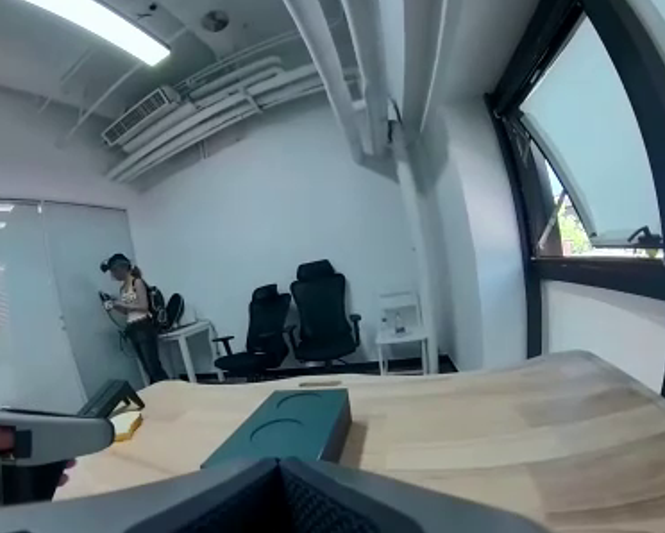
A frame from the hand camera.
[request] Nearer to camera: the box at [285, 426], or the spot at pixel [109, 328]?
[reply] The box at [285, 426]
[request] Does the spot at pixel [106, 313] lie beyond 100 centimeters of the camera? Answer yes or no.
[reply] Yes
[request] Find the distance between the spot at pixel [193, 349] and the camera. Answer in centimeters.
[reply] 292.0 centimeters
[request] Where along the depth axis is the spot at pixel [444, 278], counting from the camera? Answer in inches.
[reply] 91.8 inches
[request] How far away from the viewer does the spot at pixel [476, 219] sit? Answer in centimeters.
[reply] 137.5 centimeters
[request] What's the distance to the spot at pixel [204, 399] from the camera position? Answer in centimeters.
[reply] 64.1 centimeters
